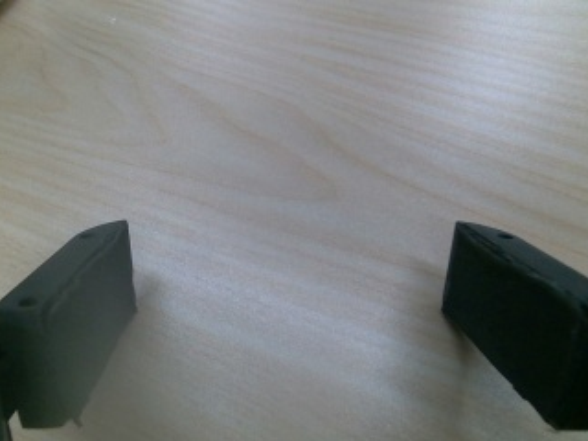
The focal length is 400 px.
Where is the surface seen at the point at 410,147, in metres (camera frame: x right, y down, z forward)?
(0.037, -0.023, 0.133)

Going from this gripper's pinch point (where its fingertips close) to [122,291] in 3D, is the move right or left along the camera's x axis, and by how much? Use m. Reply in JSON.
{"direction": "left", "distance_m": 0.033}

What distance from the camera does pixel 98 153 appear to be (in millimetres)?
121

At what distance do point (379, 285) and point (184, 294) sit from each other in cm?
5.2

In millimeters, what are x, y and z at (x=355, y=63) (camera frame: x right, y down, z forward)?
(22, -58, 150)

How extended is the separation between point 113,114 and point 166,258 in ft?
0.188

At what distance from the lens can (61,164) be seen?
0.386 ft

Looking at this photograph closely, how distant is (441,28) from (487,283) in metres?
0.124

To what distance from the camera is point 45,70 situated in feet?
0.446

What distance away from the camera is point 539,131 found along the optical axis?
0.141 meters

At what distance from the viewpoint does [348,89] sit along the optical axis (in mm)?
143

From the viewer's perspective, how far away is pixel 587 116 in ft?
0.481

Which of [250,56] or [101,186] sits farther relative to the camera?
[250,56]

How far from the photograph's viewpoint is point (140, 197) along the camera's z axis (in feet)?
0.377

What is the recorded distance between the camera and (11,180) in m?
0.113

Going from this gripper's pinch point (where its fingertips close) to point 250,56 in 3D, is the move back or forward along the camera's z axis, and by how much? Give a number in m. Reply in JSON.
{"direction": "forward", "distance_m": 0.035}

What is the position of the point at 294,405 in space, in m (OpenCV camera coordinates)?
(0.000, 0.043, 0.093)

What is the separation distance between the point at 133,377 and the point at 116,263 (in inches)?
1.28

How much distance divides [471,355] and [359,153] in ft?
0.214

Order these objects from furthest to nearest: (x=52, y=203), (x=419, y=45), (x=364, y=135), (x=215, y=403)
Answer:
(x=419, y=45) > (x=364, y=135) > (x=52, y=203) > (x=215, y=403)

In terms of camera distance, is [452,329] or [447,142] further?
[447,142]

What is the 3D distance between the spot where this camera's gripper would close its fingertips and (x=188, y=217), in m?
0.029

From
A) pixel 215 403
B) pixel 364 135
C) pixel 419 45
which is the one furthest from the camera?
pixel 419 45

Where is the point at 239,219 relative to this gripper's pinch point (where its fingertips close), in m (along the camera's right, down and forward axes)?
(-0.013, -0.007, 0.002)

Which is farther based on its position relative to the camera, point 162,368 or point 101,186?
point 101,186

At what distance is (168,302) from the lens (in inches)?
3.98
